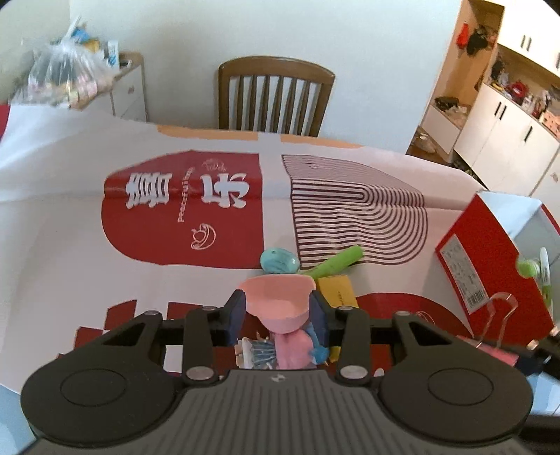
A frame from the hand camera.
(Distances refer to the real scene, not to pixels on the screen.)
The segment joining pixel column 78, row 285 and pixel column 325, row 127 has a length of 114.4 centimetres.
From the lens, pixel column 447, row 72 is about 203.6 centimetres away.
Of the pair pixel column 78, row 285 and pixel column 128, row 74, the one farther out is pixel column 128, row 74.
